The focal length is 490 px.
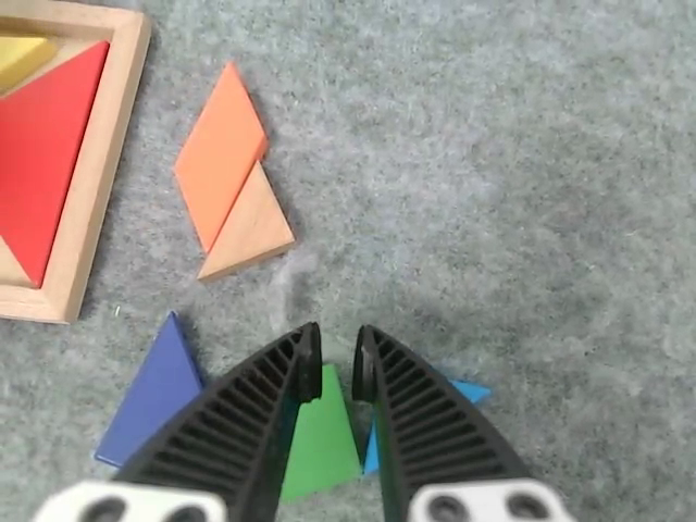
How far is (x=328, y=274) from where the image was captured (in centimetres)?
18.0

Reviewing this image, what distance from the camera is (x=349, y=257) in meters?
0.182

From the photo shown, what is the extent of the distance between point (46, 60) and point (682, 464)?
0.918 ft

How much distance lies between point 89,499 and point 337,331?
109 millimetres

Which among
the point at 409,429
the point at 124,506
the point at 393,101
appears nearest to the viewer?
the point at 124,506

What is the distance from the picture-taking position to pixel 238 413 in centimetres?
9.6

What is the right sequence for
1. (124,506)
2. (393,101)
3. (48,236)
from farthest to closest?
(393,101) → (48,236) → (124,506)

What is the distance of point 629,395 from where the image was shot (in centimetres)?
17.1

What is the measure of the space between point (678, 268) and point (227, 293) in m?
0.166

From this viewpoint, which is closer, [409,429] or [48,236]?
[409,429]

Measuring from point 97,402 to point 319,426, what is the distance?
7.5 cm

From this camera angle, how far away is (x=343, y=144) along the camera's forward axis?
7.67 inches

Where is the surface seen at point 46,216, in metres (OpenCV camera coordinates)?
(-0.104, -0.013, 0.174)

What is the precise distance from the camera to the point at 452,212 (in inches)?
7.40

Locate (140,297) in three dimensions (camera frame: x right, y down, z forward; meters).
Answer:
(-0.072, 0.015, 0.176)

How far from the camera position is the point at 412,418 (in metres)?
0.096

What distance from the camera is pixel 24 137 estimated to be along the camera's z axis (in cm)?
18.3

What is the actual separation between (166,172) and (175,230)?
0.024 meters

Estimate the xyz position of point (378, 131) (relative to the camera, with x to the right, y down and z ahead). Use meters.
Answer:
(0.015, -0.050, 0.197)

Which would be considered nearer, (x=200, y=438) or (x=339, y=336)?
(x=200, y=438)

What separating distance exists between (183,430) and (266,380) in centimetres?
2.2

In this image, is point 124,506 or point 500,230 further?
point 500,230

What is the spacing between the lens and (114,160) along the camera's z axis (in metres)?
0.189
